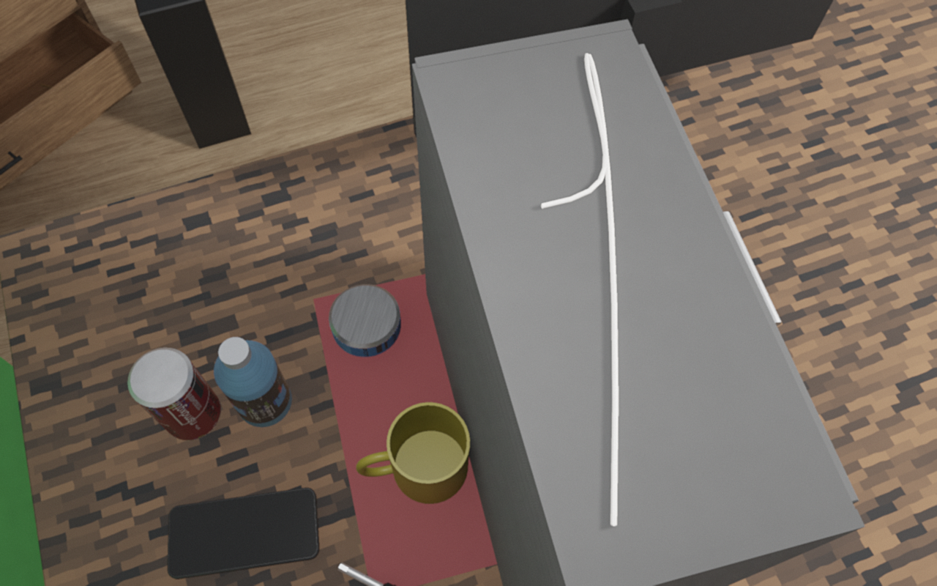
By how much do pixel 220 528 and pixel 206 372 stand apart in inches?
7.43

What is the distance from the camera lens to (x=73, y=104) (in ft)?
6.299

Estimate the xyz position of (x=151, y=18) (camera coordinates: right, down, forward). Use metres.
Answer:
(-0.696, -0.601, 1.768)

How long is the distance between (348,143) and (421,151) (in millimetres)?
423

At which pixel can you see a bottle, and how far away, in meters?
[252, 381], 0.833 meters

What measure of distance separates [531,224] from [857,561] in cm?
58.6

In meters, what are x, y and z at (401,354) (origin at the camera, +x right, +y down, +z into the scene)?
(-0.081, 0.074, 0.975)

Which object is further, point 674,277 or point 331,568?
point 331,568

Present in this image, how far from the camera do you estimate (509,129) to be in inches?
24.47

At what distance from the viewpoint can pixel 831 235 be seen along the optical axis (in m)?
1.064

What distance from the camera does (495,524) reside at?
794mm

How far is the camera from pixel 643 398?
1.719 feet

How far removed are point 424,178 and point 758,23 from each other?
0.512 metres

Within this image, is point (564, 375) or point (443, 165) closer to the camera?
point (564, 375)

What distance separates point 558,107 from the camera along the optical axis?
2.074 feet

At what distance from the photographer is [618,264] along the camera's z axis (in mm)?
569

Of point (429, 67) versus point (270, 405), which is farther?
point (270, 405)

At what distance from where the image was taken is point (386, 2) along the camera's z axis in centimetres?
243.5
